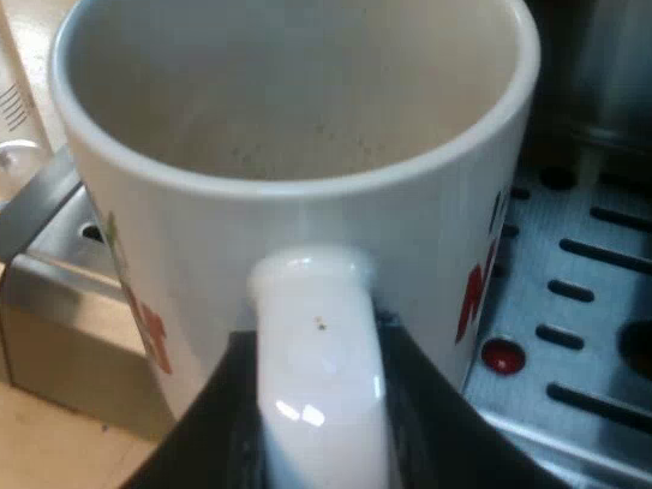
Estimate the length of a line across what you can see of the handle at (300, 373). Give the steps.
Real size ≈ 1.5 cm
Opposite edges: (256, 380), (382, 363)
Apparent size = √((382 − 256)² + (380 − 363)²) = 127 px
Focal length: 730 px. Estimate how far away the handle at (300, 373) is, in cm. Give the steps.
Distance = focal length × real size ÷ apparent size = 730 × 1.5 ÷ 127 = 8.6 cm
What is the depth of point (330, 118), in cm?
17.3
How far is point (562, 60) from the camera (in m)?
0.225
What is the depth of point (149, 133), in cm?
15.1
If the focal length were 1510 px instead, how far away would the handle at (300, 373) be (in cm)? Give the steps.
Distance = focal length × real size ÷ apparent size = 1510 × 1.5 ÷ 127 = 17.8 cm
